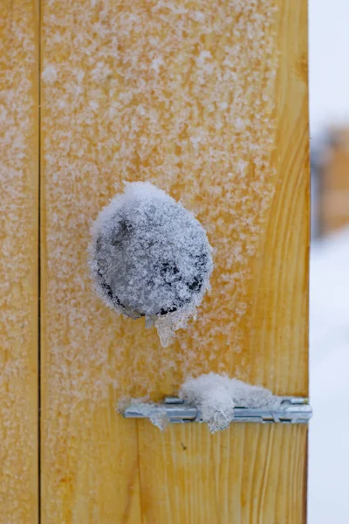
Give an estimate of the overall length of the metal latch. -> 10.3cm.
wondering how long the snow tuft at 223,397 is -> Approximately 5.4cm.
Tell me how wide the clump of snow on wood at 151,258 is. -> Just about 5.9cm.
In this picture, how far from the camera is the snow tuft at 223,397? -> That's 38.1cm.
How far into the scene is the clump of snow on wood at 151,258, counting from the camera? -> The clump of snow on wood at 151,258 sits about 34.3cm away.
